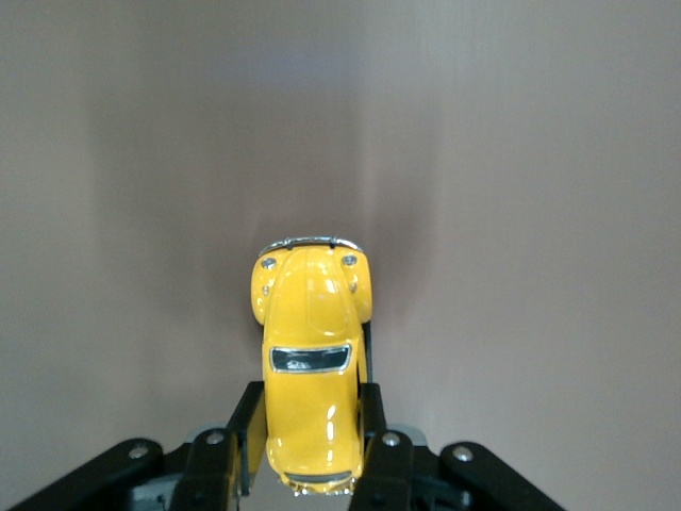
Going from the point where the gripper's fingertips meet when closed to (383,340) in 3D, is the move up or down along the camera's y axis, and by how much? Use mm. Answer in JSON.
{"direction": "up", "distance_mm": 25}

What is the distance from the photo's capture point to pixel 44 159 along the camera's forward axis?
0.532ft

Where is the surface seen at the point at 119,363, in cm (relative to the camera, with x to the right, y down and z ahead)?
(-9.7, 4.6, 17.7)

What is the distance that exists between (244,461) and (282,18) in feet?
0.501

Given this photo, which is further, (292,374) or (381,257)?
(381,257)

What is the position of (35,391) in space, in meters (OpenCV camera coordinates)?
(-0.136, 0.059, 0.180)

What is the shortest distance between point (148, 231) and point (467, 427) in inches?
6.25

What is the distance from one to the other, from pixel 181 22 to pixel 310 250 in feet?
0.321

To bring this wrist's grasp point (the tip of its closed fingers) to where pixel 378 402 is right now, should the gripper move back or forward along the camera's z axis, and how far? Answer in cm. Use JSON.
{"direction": "back", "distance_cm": 2.3}

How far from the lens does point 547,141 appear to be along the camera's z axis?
0.157m

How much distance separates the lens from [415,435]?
0.173 metres

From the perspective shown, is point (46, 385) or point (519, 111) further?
point (46, 385)

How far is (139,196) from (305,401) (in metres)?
0.103

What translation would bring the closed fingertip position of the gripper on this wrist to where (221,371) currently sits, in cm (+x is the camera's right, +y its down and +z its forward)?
(-4.1, -1.1, 1.3)

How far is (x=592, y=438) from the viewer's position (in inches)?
7.05

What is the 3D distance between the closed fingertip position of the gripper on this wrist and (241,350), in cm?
4.0

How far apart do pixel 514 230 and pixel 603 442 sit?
0.342 ft

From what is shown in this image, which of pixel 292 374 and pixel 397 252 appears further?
pixel 397 252

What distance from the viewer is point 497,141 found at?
158 mm

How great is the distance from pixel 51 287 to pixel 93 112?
75 millimetres

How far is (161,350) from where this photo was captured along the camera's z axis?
0.576ft

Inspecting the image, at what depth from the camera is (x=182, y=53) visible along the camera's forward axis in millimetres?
154

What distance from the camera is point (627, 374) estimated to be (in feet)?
0.570

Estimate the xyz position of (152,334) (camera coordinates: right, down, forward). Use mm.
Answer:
(-81, 33, 174)

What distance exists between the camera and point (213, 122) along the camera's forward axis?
15.8cm
